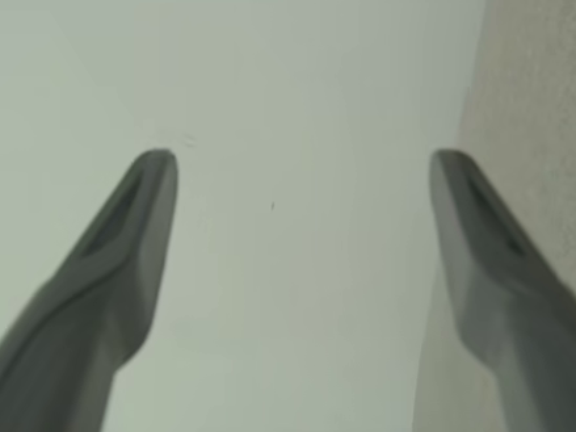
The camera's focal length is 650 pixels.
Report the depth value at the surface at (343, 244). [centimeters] 80.7
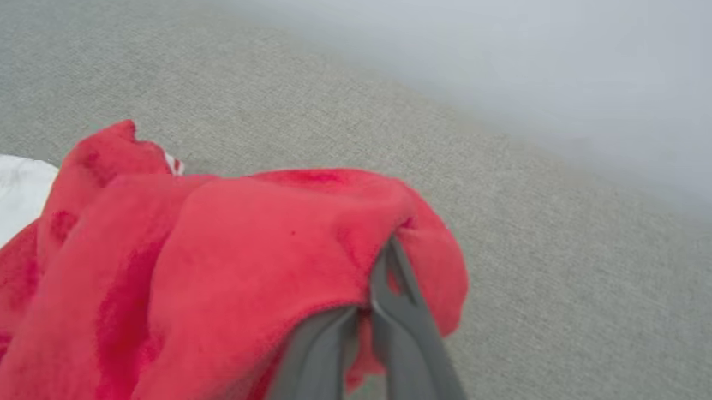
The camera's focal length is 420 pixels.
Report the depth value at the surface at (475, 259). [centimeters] 25.4
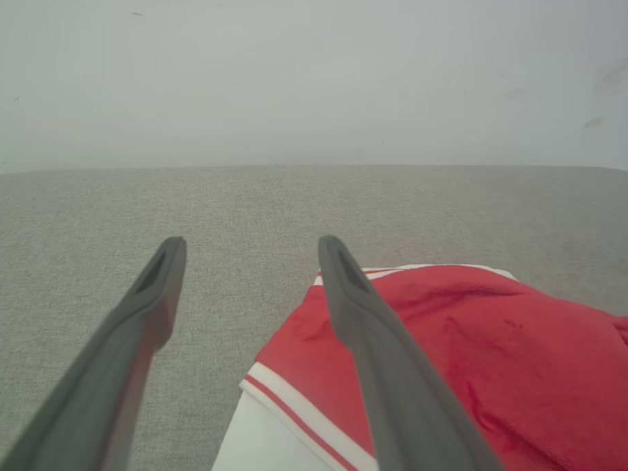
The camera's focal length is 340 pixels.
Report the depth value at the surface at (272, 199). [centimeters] 36.7
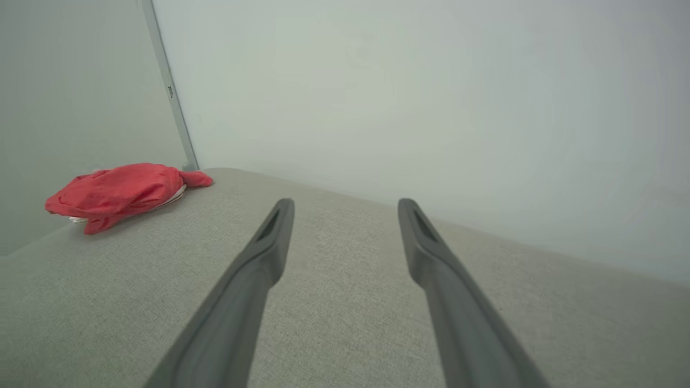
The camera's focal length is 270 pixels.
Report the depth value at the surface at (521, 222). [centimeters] 51.0
